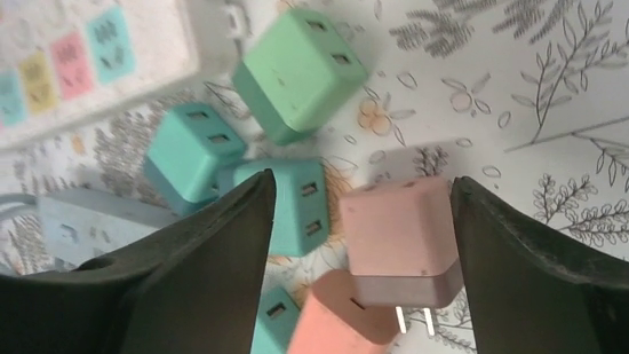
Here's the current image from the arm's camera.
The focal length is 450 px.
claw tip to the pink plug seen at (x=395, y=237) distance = 3.1 cm.
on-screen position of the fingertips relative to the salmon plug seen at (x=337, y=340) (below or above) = Above.
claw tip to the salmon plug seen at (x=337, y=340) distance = 8.3 cm.
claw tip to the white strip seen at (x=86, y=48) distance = 18.8 cm.
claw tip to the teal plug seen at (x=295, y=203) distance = 5.2 cm.
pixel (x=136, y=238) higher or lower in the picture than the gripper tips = Lower.
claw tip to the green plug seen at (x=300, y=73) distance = 5.5 cm.
